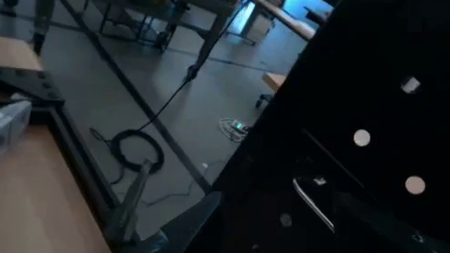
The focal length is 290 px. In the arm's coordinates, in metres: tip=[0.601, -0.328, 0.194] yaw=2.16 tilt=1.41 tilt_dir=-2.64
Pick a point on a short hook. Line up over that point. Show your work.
Short hook: at (311, 204)
Where the gripper would land: below the image
Gap right in the image ≈ 0.038 m
Gap up in the image ≈ 0.041 m
Image right, in the arm's axes = (cos(yaw), sin(yaw)) = (cos(2.16), sin(2.16)) = (-0.556, 0.831)
Image up, in the arm's axes = (-sin(yaw), cos(yaw)) = (-0.831, -0.556)
Move = gap right * image right + gap up * image up = 0.038 * (-0.556, 0.831) + 0.041 * (-0.831, -0.556) = (-0.055, 0.009) m
Target = tip + move = (0.601, -0.328) + (-0.055, 0.009) = (0.546, -0.319) m
Distance to move = sqrt((-0.055)^2 + 0.009^2) = 0.056 m
Lined up already (within 0.02 m)? 0.056 >= 0.02, so no
